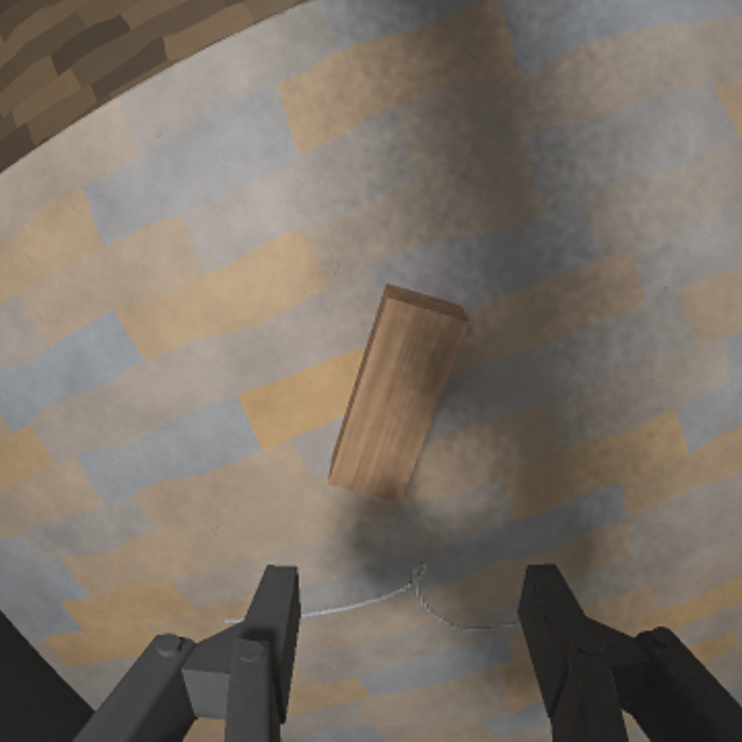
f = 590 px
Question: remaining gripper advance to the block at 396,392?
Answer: About 20.8 cm, forward only.

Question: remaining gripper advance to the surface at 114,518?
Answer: About 24.7 cm, forward only.

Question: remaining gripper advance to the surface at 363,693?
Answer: About 25.3 cm, forward only.

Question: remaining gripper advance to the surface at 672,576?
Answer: About 24.5 cm, forward only.

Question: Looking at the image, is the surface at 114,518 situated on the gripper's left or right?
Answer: I'd say left.

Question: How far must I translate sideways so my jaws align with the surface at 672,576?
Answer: Best guess: 24.4 cm right.

